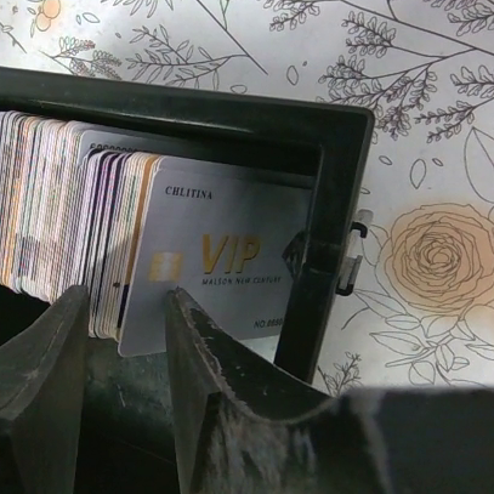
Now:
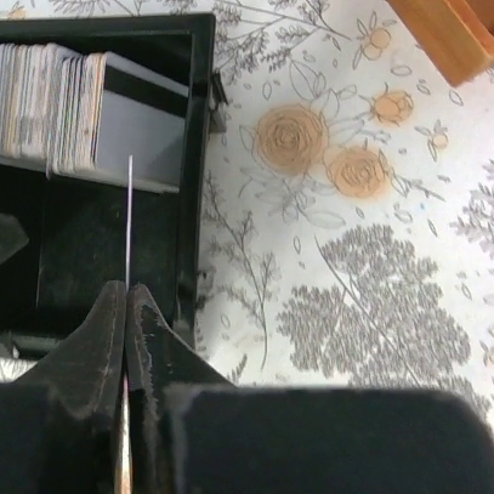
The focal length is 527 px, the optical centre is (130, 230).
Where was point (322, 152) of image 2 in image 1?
out of view
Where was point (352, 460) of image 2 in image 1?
on the gripper
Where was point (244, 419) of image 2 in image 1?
on the gripper
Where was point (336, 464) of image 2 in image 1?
on the gripper
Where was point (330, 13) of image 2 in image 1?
out of view
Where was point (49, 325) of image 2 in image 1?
hidden
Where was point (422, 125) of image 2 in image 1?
out of view
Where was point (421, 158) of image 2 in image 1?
out of view
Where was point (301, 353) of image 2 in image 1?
out of view
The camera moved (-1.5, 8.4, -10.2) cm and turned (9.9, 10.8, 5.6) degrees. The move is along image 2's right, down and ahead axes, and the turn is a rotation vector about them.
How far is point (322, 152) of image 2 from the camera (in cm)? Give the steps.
In image 1: out of view, so can't triangulate
Depth ≈ 29.0 cm
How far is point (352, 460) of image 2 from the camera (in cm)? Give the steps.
In image 1: it moves with the camera, so can't triangulate
Depth ≈ 3.1 cm
